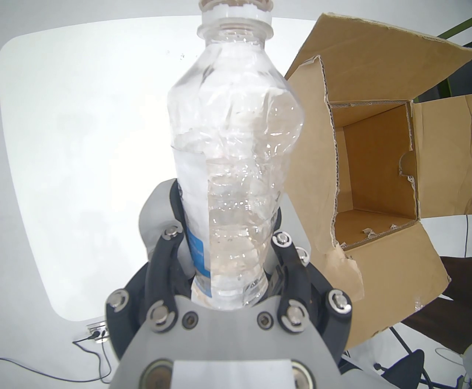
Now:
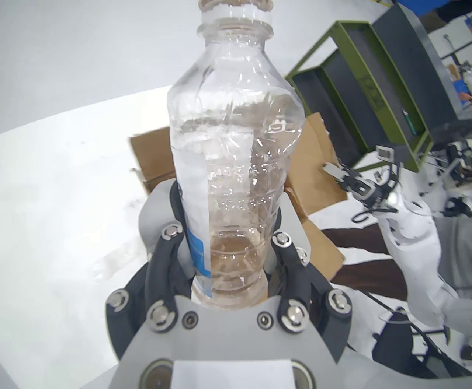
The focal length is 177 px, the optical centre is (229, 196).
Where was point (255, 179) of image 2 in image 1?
moved
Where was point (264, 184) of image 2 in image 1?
moved
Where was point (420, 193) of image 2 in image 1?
out of view
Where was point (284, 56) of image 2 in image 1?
hidden
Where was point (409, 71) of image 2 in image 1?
out of view
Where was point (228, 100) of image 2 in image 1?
moved
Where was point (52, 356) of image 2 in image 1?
[93, 274]
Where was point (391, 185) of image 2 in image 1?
out of view
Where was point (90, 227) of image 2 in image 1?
[168, 153]
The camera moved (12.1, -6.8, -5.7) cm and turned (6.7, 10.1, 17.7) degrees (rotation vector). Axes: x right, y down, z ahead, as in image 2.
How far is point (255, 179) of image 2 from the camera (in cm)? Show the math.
Same point in image 1: it moved, so can't triangulate
Depth: about 7.8 cm
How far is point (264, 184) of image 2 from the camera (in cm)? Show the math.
Same point in image 1: it moved, so can't triangulate
Depth: about 8.0 cm
